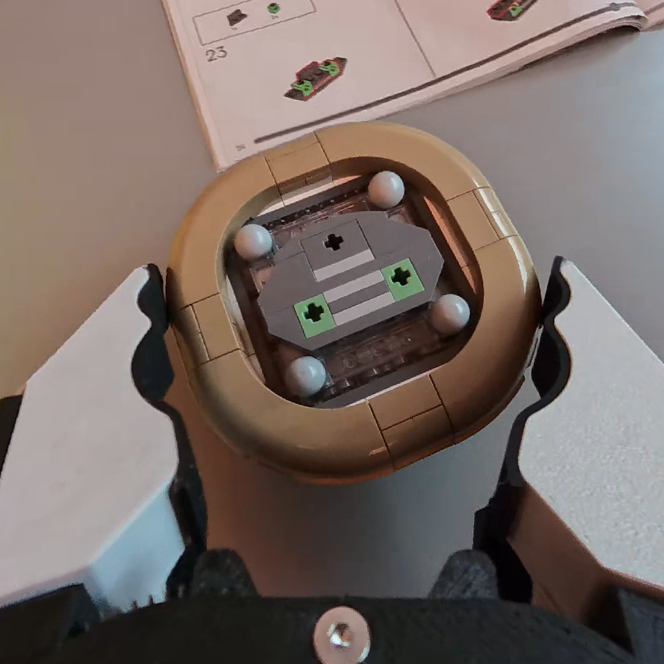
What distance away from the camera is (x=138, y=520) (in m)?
0.069

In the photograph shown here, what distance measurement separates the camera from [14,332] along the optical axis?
0.189 metres

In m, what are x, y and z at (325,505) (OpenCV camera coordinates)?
(-0.002, 0.056, 0.164)

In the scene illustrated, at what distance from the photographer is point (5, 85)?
0.219 meters

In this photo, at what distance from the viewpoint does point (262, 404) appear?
4.67 inches

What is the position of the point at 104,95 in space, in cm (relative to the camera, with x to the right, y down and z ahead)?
(-9.9, -10.5, 21.3)

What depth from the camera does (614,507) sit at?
66 mm

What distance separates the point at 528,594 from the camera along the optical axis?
5.89 inches

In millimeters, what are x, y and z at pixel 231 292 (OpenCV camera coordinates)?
(-26, -11, 132)

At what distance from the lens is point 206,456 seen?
17.1cm

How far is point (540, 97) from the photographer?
0.194 m

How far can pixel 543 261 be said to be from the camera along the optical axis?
176mm
